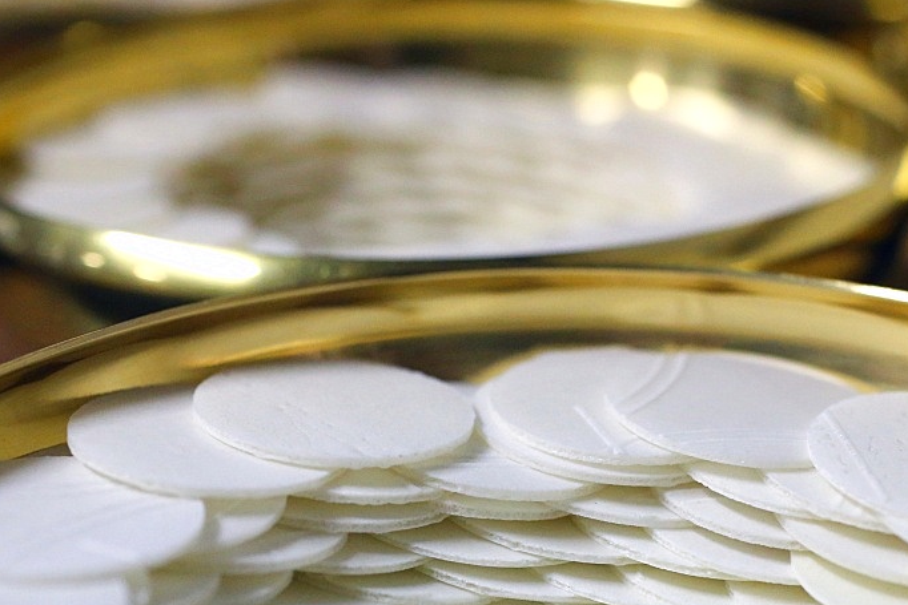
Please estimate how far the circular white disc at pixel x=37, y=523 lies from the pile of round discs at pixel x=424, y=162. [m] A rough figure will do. 0.13 m
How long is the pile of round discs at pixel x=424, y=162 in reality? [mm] 132 mm
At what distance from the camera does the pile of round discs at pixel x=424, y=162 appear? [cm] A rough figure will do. 31 cm
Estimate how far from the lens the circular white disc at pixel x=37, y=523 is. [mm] 199 mm
